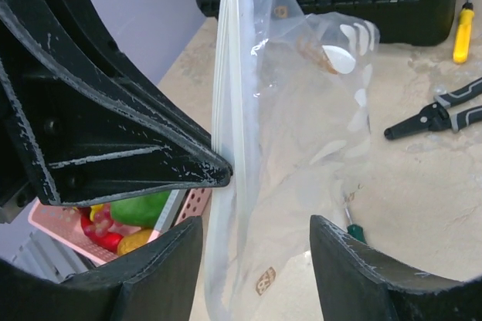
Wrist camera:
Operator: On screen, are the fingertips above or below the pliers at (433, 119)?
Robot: Below.
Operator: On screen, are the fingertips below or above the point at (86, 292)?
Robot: Above.
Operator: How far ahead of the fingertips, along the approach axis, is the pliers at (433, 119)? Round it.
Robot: About 23cm.
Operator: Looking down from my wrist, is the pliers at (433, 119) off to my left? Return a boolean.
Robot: False
